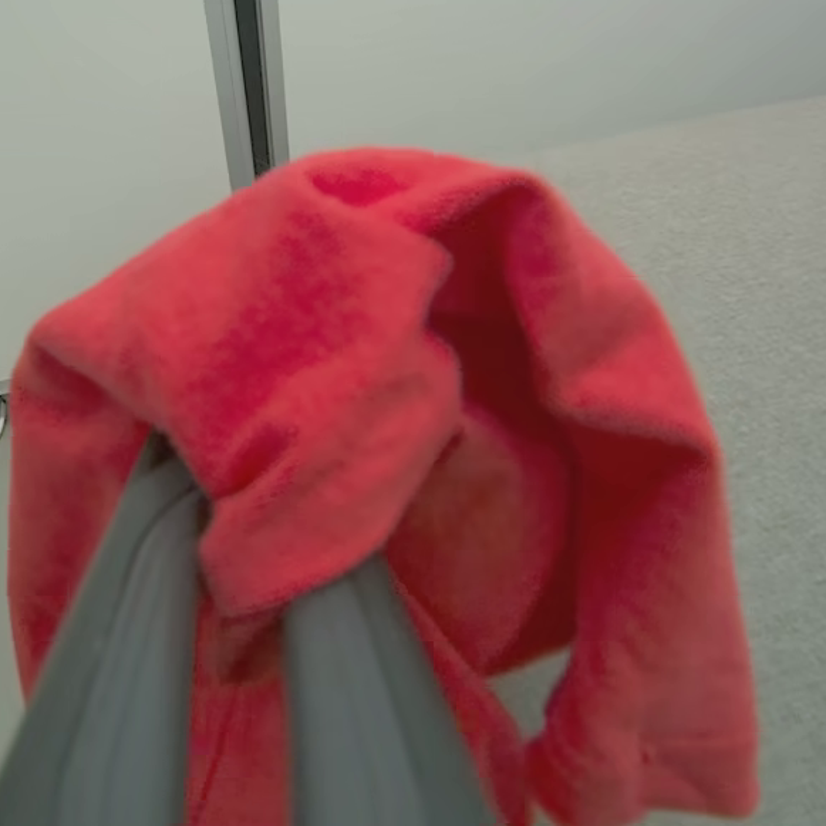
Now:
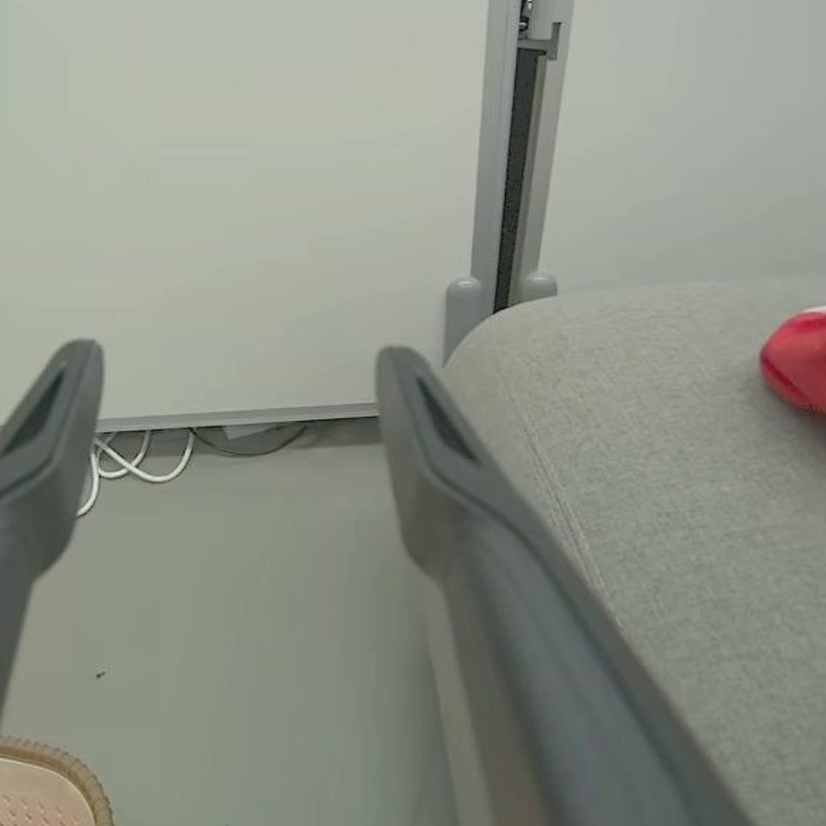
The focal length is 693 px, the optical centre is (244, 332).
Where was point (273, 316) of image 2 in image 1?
[55, 273]
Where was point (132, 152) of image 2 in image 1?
out of view
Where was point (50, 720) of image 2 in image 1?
out of view
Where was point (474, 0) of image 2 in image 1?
out of view
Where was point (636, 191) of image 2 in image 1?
[364, 106]
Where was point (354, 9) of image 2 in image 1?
out of view
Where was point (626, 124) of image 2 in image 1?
[342, 45]
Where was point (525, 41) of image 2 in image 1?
out of view
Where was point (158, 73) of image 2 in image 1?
out of view
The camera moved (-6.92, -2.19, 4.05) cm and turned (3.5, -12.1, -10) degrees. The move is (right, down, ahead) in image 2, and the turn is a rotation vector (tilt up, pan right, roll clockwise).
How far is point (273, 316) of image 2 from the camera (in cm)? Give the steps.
In image 1: (55, 273)
Lens distortion: small
Without the rotation = (55, 273) rotated by (-3.5, 12.1, 10) degrees = (214, 298)
Shift in x = 214 − 273 = -59 px
Pixels from centre = 214 − 244 = -30 px
Depth = (focal length × move right − pixels from centre × move ahead) / shift = (693 × (-6.92) − (-30) × 4.05) / (-59) = (-4795.56 − (-121.5)) / (-59) = -4674.06 / (-59) = 79.2 cm
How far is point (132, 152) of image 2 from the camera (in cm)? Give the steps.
In image 1: out of view, so can't triangulate
Depth ≈ 70.5 cm
